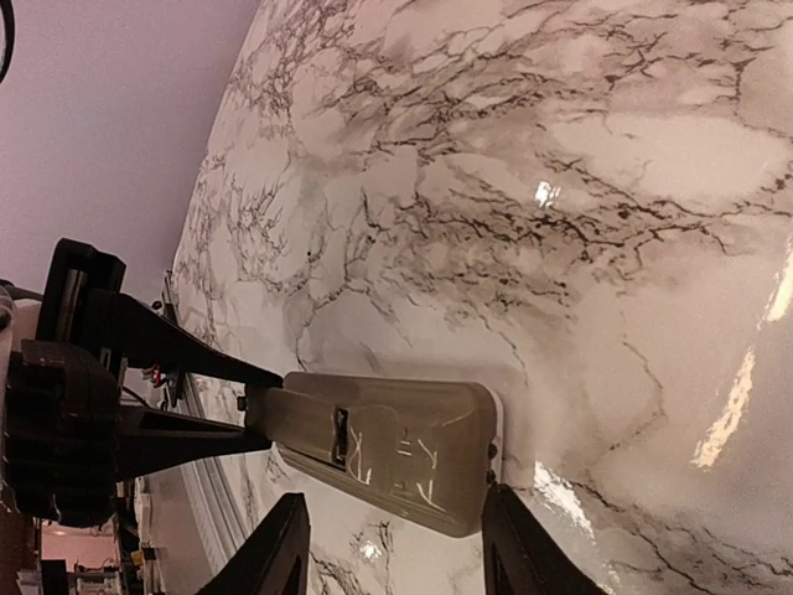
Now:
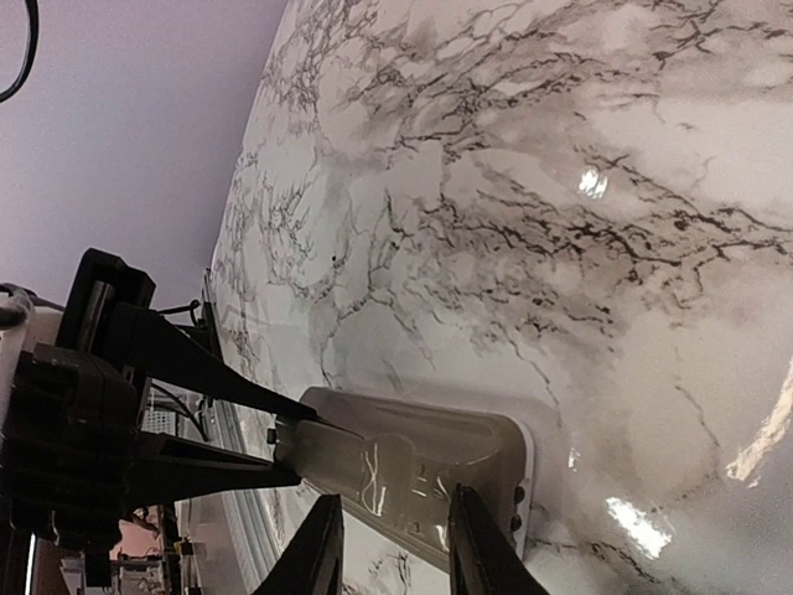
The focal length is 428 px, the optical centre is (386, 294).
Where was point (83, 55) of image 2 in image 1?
[54, 51]
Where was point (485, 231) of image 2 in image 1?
[456, 223]
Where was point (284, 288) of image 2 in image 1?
[255, 284]
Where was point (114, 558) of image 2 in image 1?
[71, 570]
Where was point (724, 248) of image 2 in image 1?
[658, 231]
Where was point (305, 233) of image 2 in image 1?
[278, 231]
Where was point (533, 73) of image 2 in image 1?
[501, 89]
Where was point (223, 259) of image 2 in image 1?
[186, 260]
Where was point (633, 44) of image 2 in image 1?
[589, 67]
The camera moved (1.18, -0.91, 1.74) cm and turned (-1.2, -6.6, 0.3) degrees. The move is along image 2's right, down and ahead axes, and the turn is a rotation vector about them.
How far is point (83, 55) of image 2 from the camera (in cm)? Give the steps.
Match in image 1: (54, 51)
Lens distortion: too large to triangulate
Depth by eye ≈ 49.2 cm
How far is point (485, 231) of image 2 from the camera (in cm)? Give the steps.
Match in image 1: (456, 223)
Lens distortion: small
Without the rotation = (456, 223) rotated by (1.2, 6.6, -0.3) degrees = (508, 211)
Parallax in x = 508 − 485 = 23 px
Pixels from centre = 508 − 386 = 122 px
Depth = (focal length × move right − pixels from centre × move ahead) / parallax = (428 × 1.18 − 122 × 1.74) / 23 = (505.04 − 212.28) / 23 = 292.76 / 23 = 12.7 cm
